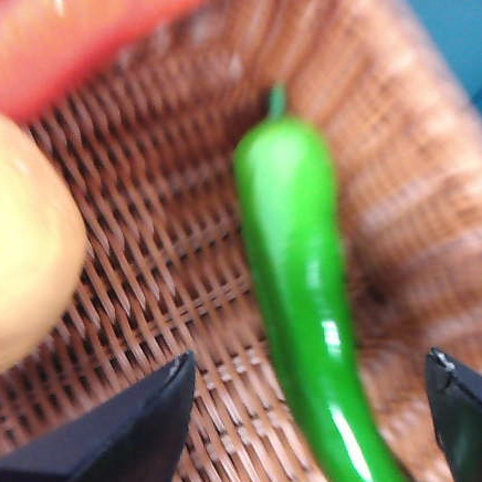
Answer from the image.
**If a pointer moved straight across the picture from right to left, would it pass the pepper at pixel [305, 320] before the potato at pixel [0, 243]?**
Yes.

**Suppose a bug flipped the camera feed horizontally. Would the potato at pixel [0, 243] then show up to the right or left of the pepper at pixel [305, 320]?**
Right.

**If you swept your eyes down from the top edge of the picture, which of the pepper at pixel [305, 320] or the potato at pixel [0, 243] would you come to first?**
The potato.

